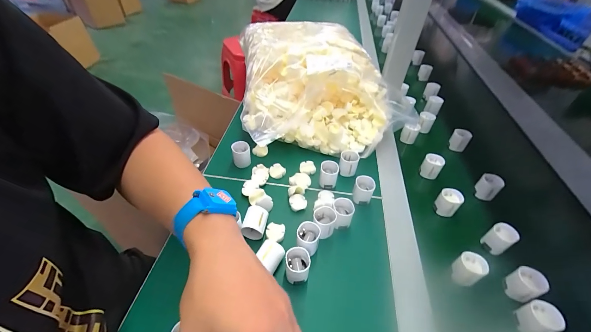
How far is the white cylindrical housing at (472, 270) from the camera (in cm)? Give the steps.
Edge pixels: (451, 268), (489, 268)
Physical span: about 4.7 cm
Span in the image = 489 - 451 = 38 px
Focal length: about 260 px
Depth = focal length * physical span / span in the image = 260 * 4.7 / 38 = 32.2 cm
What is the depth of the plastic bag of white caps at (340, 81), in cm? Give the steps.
Edge pixels: (240, 116), (418, 116)
Physical span: about 35.2 cm
Span in the image = 418 - 240 = 178 px
Depth = focal length * physical span / span in the image = 260 * 35.2 / 178 = 51.4 cm
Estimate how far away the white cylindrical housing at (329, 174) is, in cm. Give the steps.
Edge pixels: (330, 160), (327, 189)
Physical span: about 4.6 cm
Span in the image = sqrt((330 - 327)^2 + (189 - 160)^2) = 29 px
Depth = focal length * physical span / span in the image = 260 * 4.6 / 29 = 41.2 cm
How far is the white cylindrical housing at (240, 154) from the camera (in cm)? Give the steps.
Edge pixels: (241, 140), (241, 168)
Physical span: about 4.7 cm
Span in the image = 168 - 140 = 28 px
Depth = focal length * physical span / span in the image = 260 * 4.7 / 28 = 43.6 cm
